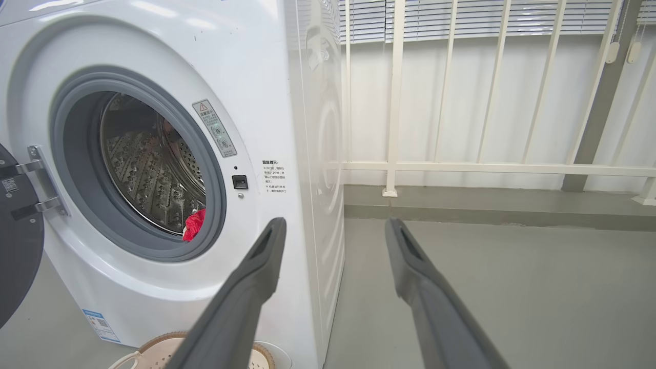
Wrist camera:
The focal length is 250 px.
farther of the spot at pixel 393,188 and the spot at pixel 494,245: the spot at pixel 393,188
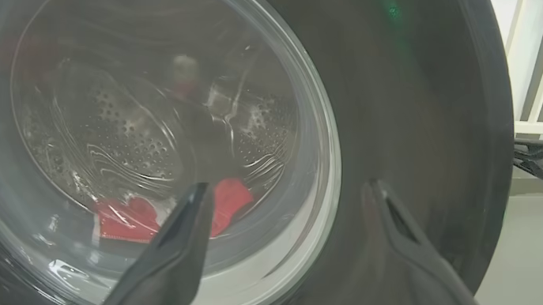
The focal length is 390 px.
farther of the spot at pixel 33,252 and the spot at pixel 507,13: the spot at pixel 507,13
